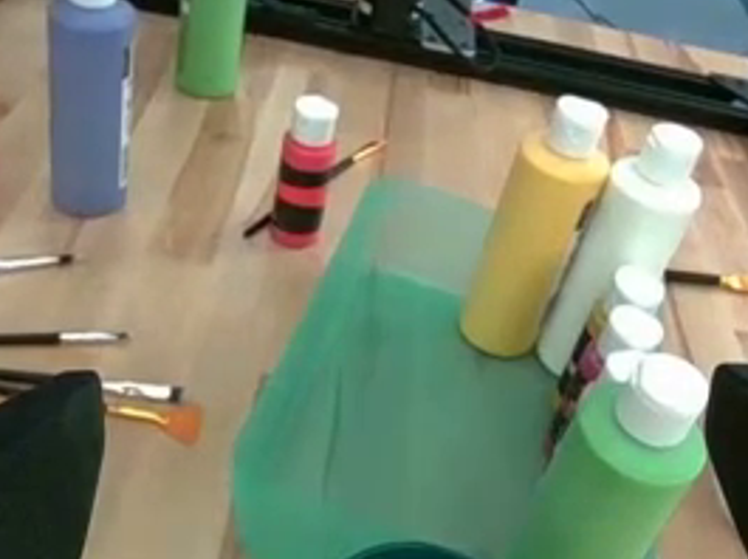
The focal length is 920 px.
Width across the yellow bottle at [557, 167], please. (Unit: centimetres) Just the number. 4.2
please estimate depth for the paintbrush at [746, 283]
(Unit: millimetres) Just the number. 664
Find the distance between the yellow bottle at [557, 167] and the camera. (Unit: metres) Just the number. 0.474
